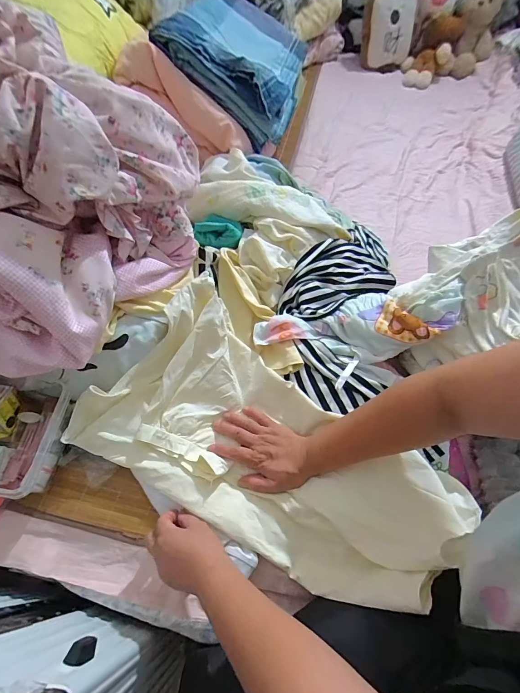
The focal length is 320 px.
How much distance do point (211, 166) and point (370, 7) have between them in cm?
87.8

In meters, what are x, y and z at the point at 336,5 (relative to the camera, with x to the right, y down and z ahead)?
(0.243, -1.073, 1.157)

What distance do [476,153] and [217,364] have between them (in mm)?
1014

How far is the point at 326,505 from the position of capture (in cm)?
41.4

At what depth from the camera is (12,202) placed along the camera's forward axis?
1.235ft

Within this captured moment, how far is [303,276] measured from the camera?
0.606 m

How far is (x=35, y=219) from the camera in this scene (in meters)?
0.383

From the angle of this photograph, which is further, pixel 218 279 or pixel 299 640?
pixel 218 279

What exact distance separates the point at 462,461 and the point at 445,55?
1.381m

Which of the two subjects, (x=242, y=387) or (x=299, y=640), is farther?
(x=242, y=387)

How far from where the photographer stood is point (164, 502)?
439mm

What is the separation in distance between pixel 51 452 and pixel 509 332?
0.662 metres

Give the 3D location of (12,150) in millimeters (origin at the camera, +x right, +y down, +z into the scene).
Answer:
(-243, -187, 336)

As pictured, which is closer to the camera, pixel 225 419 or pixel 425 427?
pixel 425 427

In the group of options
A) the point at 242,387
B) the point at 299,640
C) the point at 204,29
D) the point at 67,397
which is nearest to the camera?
the point at 299,640

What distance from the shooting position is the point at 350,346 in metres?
0.527

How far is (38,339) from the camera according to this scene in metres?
0.389

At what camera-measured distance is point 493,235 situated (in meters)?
0.539

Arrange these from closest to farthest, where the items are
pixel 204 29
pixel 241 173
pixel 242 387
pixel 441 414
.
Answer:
pixel 441 414 → pixel 242 387 → pixel 241 173 → pixel 204 29

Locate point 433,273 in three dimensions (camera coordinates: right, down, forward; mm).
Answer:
(270, -107, 522)

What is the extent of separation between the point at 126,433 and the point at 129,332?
14.8 cm

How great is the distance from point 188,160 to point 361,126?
77.5 cm

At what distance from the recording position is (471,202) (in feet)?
2.960
